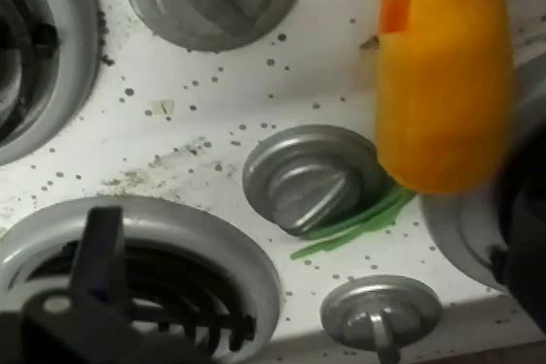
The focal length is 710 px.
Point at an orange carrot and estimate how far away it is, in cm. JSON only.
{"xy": [448, 31], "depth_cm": 18.2}
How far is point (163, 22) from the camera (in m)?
0.225
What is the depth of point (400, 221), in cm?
28.5
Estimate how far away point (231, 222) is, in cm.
29.4
